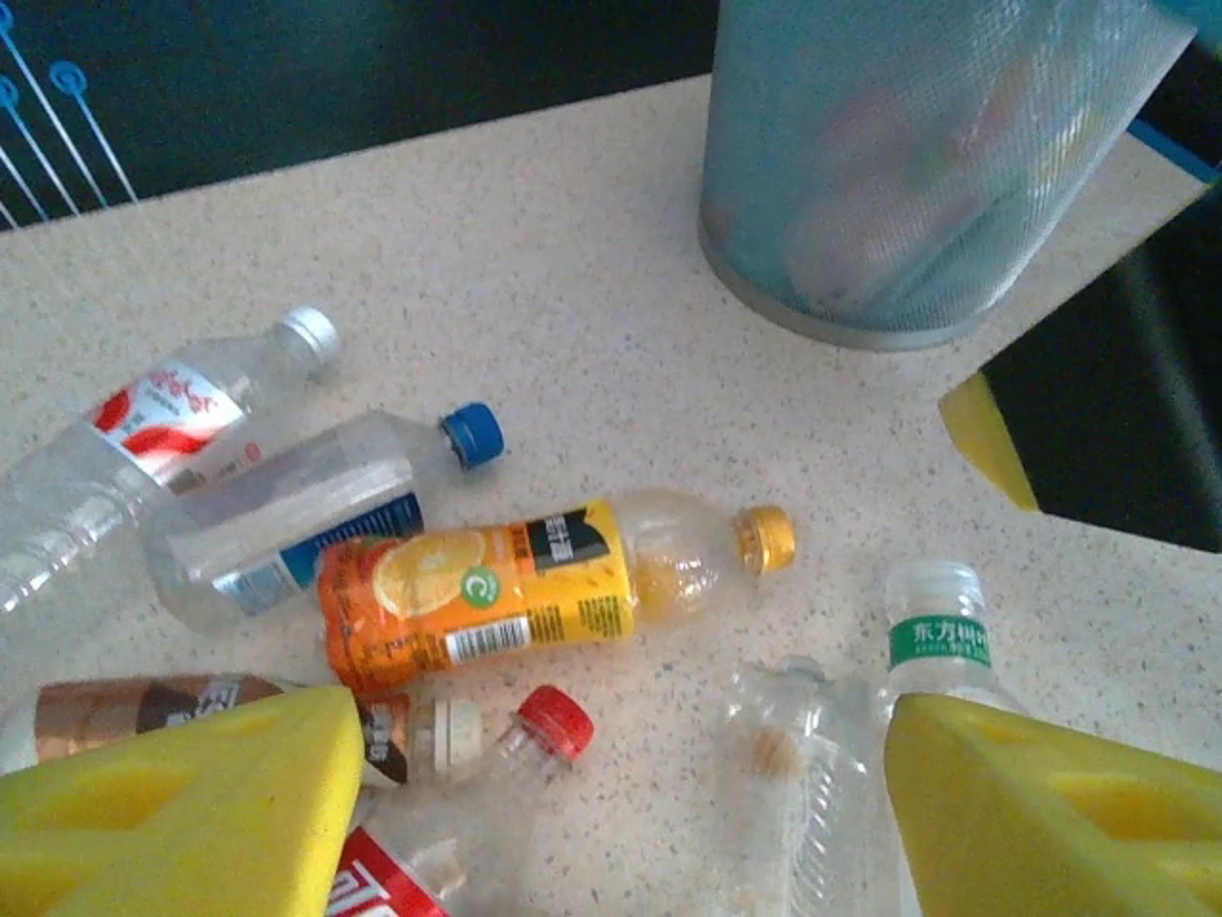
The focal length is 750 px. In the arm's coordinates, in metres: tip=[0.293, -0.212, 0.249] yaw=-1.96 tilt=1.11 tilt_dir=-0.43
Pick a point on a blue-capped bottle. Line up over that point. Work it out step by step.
Blue-capped bottle: at (231, 549)
Going straight down, the gripper lands at: (572, 914)
Error right in the image: about -0.150 m
Error up in the image: about 0.123 m
Image right, in the arm's axes = (cos(yaw), sin(yaw)) = (cos(-1.96), sin(-1.96)) = (-0.379, -0.925)
Image up, in the arm's axes = (-sin(yaw), cos(yaw)) = (0.925, -0.379)
Move = error right * image right + error up * image up = -0.150 * (-0.379, -0.925) + 0.123 * (0.925, -0.379) = (0.171, 0.092) m
New position = tip + move = (0.293, -0.212) + (0.171, 0.092) = (0.464, -0.120) m
Length of the move = sqrt(0.171^2 + 0.092^2) = 0.194 m
Lined up before moving (within 0.02 m)? 0.194 >= 0.02, so no
